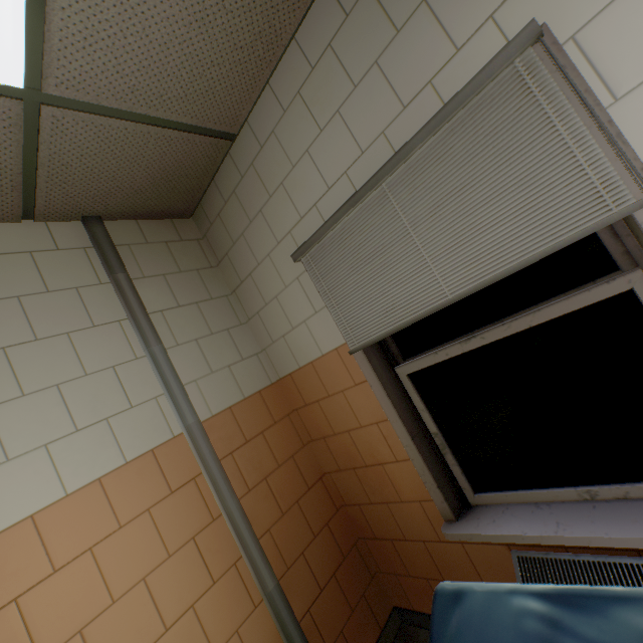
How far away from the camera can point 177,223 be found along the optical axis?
2.43 m

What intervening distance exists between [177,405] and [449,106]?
1929 mm

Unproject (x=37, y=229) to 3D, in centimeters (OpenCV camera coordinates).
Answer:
(-160, -52, 181)

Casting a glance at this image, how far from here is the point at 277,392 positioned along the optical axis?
2.37 m

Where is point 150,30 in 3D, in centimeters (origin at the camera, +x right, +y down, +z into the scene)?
(-67, -114, 126)

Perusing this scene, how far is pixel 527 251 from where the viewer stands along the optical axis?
1.16 metres

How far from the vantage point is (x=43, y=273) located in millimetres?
1742

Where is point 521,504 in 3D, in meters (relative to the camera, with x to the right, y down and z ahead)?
(0.99, 0.91, 1.59)

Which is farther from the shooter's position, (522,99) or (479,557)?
(479,557)

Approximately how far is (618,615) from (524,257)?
101 cm

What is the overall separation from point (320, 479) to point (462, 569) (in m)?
0.97

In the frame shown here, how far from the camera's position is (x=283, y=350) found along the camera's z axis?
226cm

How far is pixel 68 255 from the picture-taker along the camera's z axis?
6.10 ft

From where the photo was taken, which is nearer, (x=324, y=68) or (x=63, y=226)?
(x=324, y=68)

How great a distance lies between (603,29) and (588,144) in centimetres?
33

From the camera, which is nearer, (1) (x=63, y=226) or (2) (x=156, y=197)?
(1) (x=63, y=226)

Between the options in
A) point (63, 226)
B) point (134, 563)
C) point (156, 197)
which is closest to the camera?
point (134, 563)

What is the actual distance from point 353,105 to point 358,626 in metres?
2.97

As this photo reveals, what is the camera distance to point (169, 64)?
141 cm

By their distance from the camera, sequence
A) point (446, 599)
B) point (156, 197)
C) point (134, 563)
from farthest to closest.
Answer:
point (156, 197)
point (134, 563)
point (446, 599)

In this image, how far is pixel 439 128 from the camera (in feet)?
4.00

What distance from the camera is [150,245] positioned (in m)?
2.21

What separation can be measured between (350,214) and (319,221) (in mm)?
264
